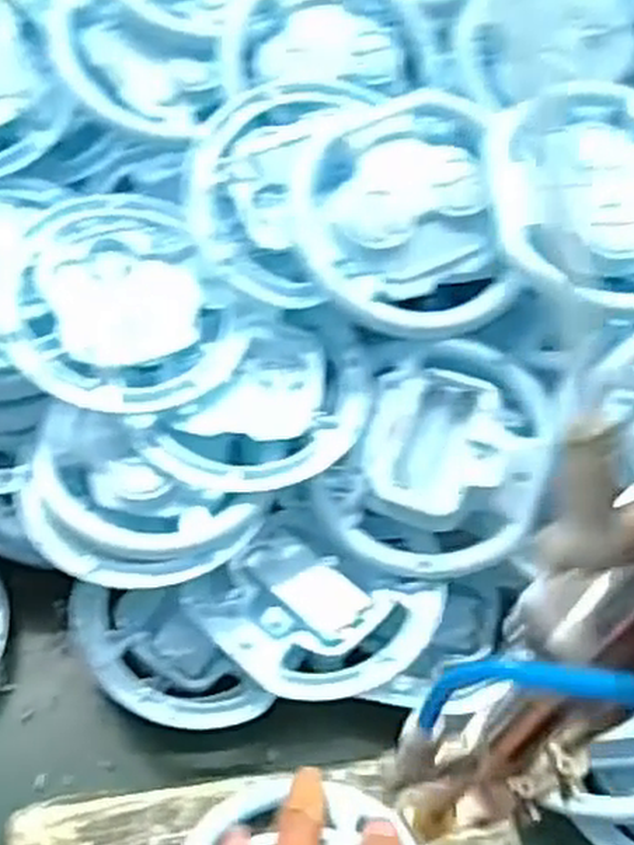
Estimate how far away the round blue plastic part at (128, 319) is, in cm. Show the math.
Endpoints: (11, 313), (252, 313)
Actual size ≈ 10.1 cm
Size in the image = 252 - 11 = 241 px
Focal length ≈ 950 px
Distance = focal length · actual size / size in the image = 950 · 10.1 / 241 = 39.8 cm
